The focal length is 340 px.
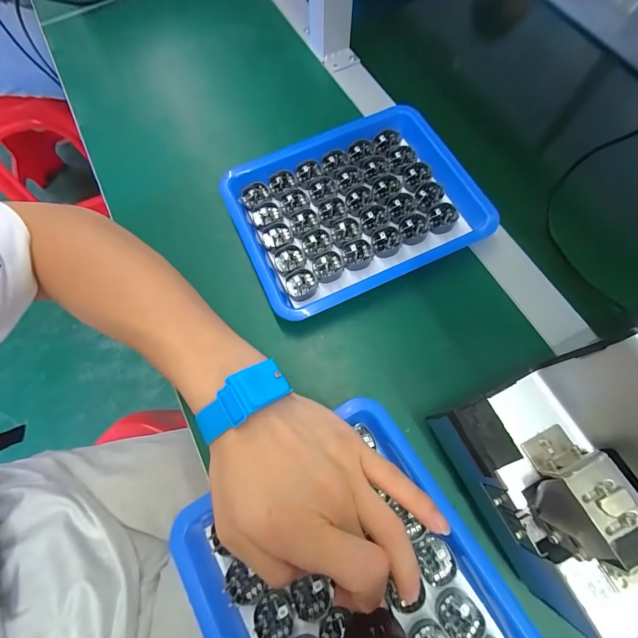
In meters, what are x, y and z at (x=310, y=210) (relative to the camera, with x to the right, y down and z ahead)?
(-0.009, -0.104, 0.321)

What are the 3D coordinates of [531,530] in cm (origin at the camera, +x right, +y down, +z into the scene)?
(11.3, 11.3, 17.8)

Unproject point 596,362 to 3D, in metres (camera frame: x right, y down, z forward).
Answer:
(0.151, 0.024, 0.182)

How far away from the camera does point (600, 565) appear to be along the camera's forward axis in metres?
0.163

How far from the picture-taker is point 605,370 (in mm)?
180

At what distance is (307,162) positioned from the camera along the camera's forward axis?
338 mm

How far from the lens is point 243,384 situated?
0.200m

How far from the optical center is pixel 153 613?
0.300 metres

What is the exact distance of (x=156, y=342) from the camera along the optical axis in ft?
0.746

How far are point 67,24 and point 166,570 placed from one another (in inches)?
28.27

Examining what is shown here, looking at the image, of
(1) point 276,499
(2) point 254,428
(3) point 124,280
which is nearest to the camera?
(1) point 276,499

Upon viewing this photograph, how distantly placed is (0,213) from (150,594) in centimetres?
34.5

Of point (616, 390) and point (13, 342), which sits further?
point (13, 342)

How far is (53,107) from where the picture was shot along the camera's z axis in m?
0.844

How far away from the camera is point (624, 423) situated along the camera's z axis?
0.578ft

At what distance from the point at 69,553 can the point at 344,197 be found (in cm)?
40.0

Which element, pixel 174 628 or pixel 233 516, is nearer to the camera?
pixel 233 516

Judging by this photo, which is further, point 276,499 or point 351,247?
point 351,247

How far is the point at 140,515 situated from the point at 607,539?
378mm

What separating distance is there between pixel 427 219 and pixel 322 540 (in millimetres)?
269

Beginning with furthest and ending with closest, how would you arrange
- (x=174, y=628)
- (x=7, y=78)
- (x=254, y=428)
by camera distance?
(x=7, y=78), (x=174, y=628), (x=254, y=428)

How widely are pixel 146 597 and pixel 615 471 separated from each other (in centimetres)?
37.6

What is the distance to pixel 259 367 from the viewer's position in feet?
0.691
